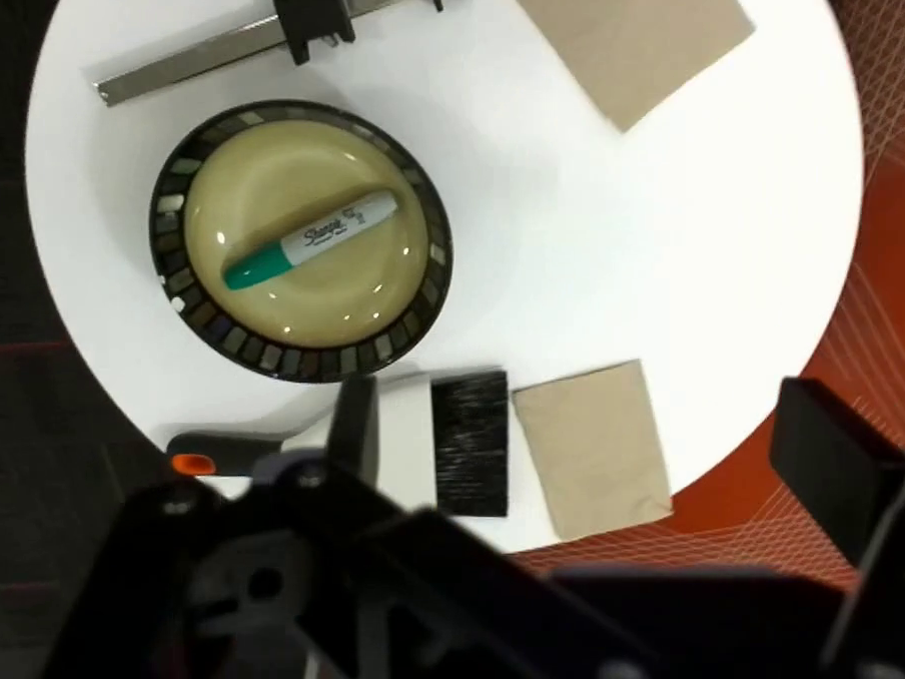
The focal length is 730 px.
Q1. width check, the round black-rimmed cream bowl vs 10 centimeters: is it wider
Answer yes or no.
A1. yes

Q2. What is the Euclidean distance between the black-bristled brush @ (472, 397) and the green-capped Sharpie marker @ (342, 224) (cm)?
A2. 18.5

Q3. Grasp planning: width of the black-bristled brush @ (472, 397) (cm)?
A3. 6.2

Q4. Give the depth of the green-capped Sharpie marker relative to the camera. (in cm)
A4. 50.9

